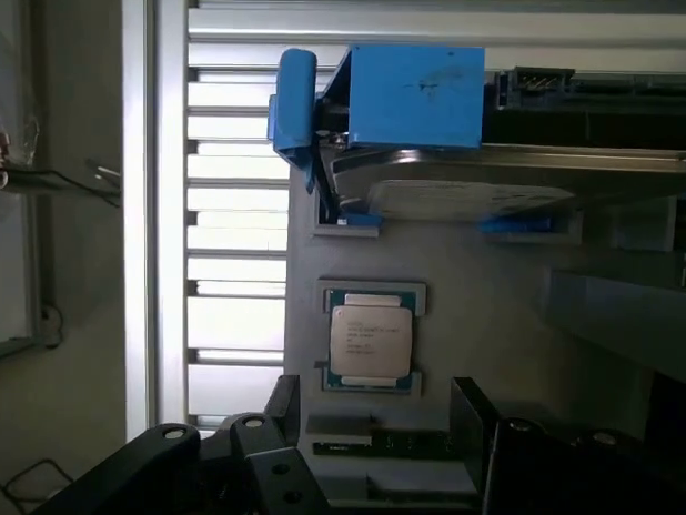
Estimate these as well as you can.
Which has more distance from the camera: the spot at pixel (432, 47) or the spot at pixel (236, 30)? the spot at pixel (236, 30)
Which has more distance from the camera: the spot at pixel (412, 50) or the spot at pixel (574, 356)? the spot at pixel (574, 356)
Which has more distance from the camera: the spot at pixel (432, 205) or the spot at pixel (633, 191)? the spot at pixel (432, 205)
What's the distance to the spot at pixel (271, 216) from the camera position (centimetres)? 24.8 centimeters
